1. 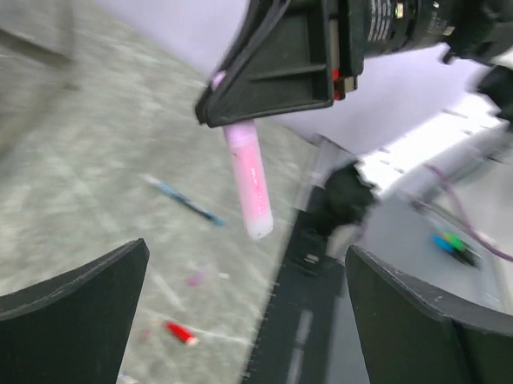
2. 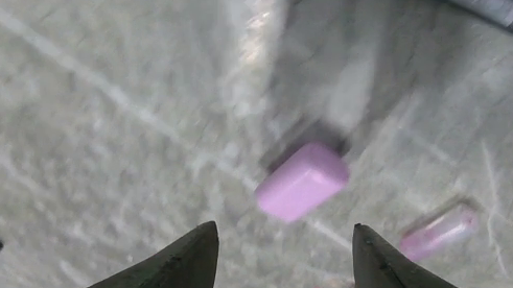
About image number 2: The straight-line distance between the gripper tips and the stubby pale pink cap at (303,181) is 23 millimeters.
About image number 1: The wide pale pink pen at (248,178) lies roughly 98 millimeters from the fingertips.
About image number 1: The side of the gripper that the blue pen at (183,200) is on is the left.
